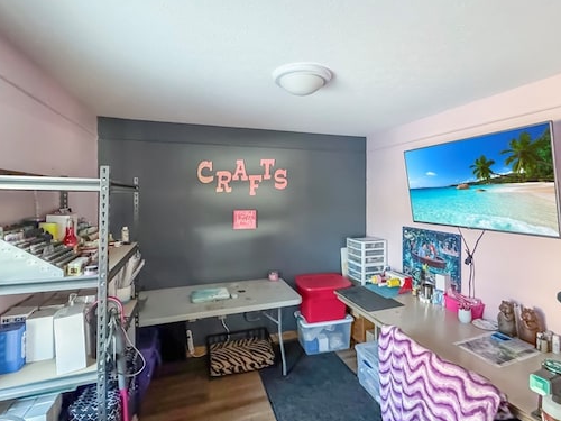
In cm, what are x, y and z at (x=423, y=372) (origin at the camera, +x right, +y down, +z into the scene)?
(66, 73, 130)

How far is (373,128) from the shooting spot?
2.84 meters

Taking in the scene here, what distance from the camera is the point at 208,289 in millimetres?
2684

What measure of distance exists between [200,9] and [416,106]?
1680 millimetres

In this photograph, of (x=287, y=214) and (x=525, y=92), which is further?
(x=287, y=214)

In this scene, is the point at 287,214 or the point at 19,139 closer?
the point at 19,139

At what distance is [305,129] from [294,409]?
2.40 m

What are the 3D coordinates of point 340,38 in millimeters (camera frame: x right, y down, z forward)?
(257, -726, 1187)

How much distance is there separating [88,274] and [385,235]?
2.55 m

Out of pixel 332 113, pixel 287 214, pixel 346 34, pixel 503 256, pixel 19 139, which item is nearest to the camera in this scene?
pixel 346 34

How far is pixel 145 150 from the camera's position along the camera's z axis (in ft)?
8.75

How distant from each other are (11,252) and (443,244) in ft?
8.50

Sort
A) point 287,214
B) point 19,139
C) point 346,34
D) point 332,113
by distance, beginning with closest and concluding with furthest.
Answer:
point 346,34 < point 19,139 < point 332,113 < point 287,214

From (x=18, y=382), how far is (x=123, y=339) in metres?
0.38

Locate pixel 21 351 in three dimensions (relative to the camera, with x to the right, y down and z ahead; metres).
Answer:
(-1.08, 0.59, 1.29)

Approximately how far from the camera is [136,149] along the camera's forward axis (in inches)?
104

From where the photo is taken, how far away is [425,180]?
84.9 inches

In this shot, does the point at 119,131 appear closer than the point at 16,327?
No

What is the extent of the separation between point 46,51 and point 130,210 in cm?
153

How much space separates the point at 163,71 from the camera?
5.07 feet

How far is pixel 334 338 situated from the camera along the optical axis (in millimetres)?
2873

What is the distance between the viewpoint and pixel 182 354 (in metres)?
2.76

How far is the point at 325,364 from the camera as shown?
8.67 feet
